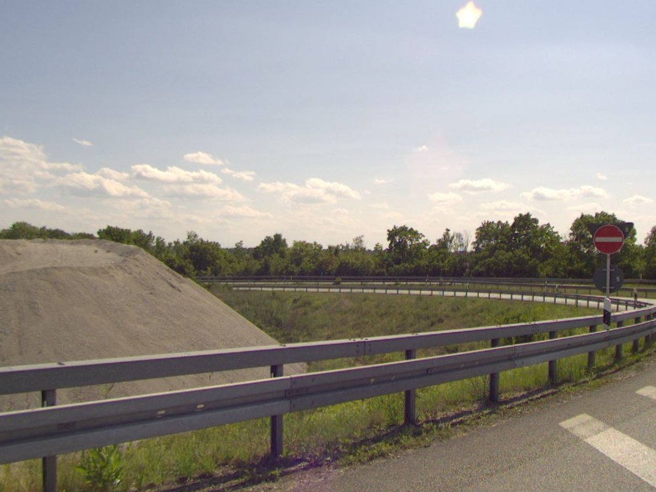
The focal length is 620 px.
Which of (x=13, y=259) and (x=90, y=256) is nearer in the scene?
(x=13, y=259)

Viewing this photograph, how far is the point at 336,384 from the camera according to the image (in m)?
39.3

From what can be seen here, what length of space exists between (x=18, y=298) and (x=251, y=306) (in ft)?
119

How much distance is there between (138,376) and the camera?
3153 centimetres

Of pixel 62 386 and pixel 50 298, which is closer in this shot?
pixel 62 386

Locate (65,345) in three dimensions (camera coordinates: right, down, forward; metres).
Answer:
(-13.34, 4.89, 31.29)

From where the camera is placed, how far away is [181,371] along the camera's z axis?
33.8 meters

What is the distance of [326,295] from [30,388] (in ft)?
165

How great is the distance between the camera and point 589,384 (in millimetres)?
9252

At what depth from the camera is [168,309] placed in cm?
3883

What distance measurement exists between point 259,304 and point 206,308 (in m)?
26.5

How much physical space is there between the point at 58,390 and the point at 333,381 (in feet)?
48.9

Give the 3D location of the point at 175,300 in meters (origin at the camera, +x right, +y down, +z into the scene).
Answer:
(-10.03, 3.46, 40.64)

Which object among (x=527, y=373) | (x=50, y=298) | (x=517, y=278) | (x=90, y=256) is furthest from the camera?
(x=517, y=278)

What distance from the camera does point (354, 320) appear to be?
62632 mm

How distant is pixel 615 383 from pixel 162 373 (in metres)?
27.0

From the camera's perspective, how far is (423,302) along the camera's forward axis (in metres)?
59.3

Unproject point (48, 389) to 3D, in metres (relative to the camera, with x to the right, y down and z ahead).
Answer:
(-13.06, 6.45, 28.72)

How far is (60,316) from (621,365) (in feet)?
95.1

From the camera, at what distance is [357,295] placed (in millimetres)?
70015

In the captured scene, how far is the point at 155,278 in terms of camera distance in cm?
4219

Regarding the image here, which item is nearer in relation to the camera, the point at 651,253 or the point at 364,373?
the point at 364,373

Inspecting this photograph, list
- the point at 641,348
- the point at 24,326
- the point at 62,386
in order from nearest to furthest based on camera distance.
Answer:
the point at 641,348
the point at 62,386
the point at 24,326
